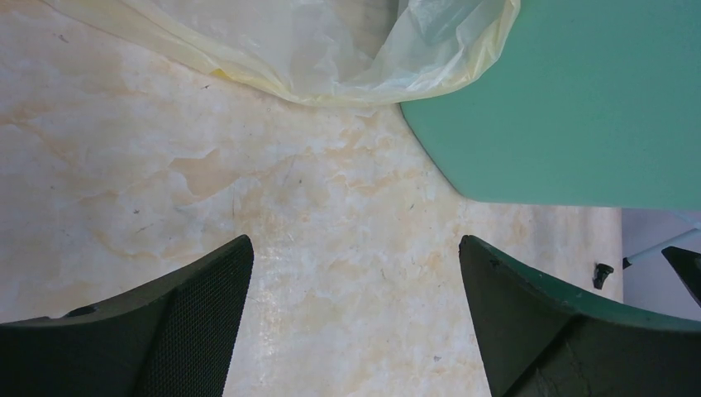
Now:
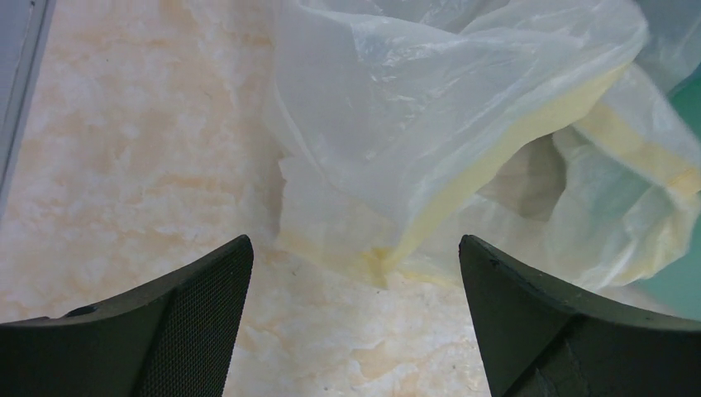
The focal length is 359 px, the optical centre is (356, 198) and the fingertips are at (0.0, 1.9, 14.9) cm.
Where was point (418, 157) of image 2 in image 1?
out of view
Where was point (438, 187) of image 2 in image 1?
out of view
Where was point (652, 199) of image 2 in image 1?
[482, 12]
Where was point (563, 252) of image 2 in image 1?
[403, 58]
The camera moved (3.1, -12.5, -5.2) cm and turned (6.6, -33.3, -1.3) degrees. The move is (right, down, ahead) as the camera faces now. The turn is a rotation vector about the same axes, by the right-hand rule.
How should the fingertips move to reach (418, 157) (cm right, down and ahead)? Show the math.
In image 1: out of view, so can't triangulate
Depth by eye ≈ 24.2 cm
Right of the camera = (x - centre x) × depth / focal length = (418 - 356) × 24.2 / 359 = 4.2 cm
Down from the camera = (y - centre y) × depth / focal length = (157 - 198) × 24.2 / 359 = -2.8 cm
From the fingertips = (right, down, depth) - fingertips = (4.2, -2.8, 24.2) - (0.0, 1.9, 14.9) = (4.2, -4.7, 9.3) cm
Between the fingers? no
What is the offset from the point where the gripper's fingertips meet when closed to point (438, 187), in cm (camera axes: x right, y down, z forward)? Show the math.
In image 1: out of view, so can't triangulate
Depth by eye ≈ 23.6 cm
Right of the camera = (x - centre x) × depth / focal length = (438 - 356) × 23.6 / 359 = 5.4 cm
Down from the camera = (y - centre y) × depth / focal length = (187 - 198) × 23.6 / 359 = -0.7 cm
From the fingertips = (right, down, depth) - fingertips = (5.4, -0.7, 23.6) - (0.0, 1.9, 14.9) = (5.4, -2.6, 8.7) cm
Between the fingers? no
